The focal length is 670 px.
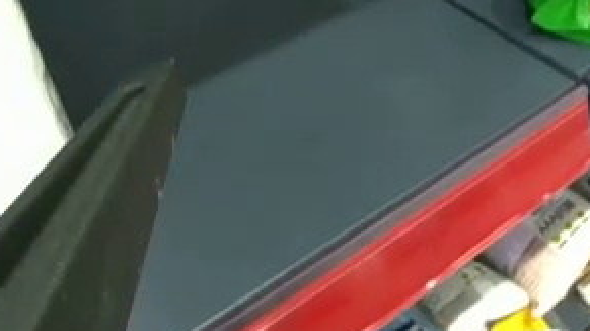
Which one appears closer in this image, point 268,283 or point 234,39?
point 268,283

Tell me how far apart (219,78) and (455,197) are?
6.22 inches

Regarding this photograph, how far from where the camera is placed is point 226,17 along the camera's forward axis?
44.3cm

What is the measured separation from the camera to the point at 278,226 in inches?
12.32

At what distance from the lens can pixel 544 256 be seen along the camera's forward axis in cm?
69.4

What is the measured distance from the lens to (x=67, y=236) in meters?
0.091

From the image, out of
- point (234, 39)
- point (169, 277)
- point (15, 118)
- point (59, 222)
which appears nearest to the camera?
point (59, 222)

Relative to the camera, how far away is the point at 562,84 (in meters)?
0.353

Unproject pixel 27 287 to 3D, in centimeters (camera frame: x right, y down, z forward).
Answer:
(-3.0, 1.4, 8.4)

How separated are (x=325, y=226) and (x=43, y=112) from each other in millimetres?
125

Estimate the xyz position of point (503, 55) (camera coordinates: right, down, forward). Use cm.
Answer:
(12.2, -6.4, 37.7)

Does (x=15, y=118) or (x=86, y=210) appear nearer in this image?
(x=86, y=210)

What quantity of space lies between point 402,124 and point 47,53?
0.231 meters

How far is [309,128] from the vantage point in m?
0.357

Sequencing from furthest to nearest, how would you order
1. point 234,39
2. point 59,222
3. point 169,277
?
point 234,39 → point 169,277 → point 59,222

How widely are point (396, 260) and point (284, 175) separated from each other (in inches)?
2.71

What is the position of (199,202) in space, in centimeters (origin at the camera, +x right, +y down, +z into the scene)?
(-4.4, 1.7, 33.2)

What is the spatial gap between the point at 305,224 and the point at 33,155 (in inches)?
4.55

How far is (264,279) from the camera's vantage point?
294 millimetres

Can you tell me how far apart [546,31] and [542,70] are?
0.036 m

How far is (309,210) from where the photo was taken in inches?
12.47

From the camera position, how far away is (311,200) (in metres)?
0.321

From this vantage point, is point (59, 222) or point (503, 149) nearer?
point (59, 222)
